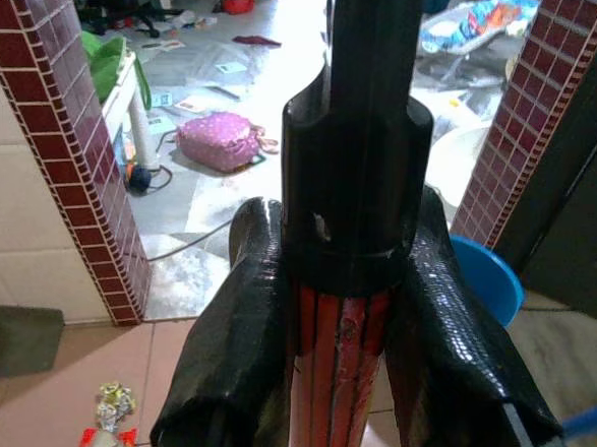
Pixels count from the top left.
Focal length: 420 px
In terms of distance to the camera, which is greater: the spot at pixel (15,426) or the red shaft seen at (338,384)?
the spot at pixel (15,426)

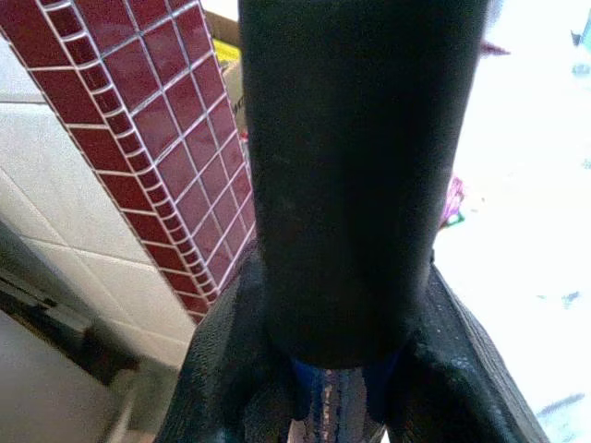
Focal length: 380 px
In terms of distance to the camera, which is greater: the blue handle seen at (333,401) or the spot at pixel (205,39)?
the spot at pixel (205,39)

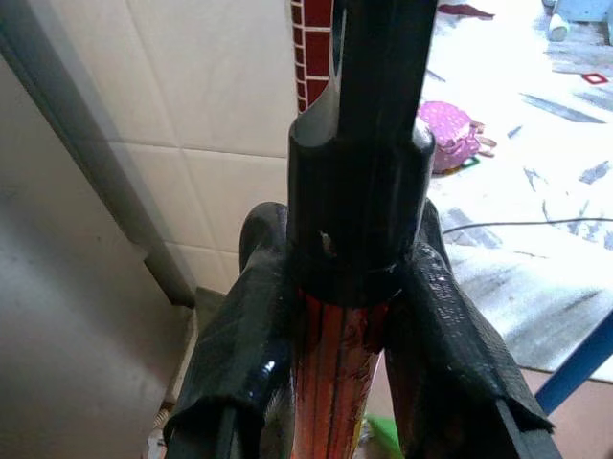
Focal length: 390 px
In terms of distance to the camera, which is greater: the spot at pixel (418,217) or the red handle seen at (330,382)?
the red handle seen at (330,382)

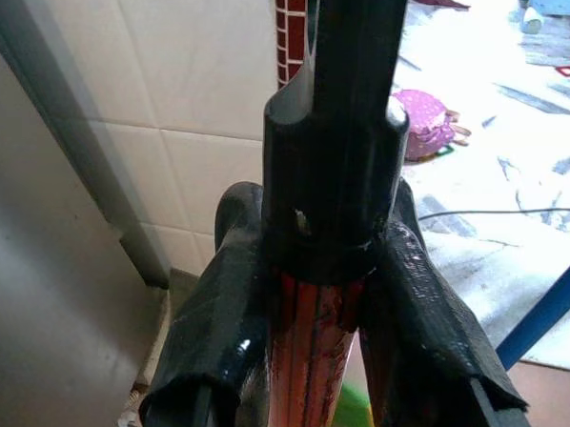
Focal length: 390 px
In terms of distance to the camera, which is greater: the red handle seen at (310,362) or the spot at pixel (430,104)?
the spot at pixel (430,104)

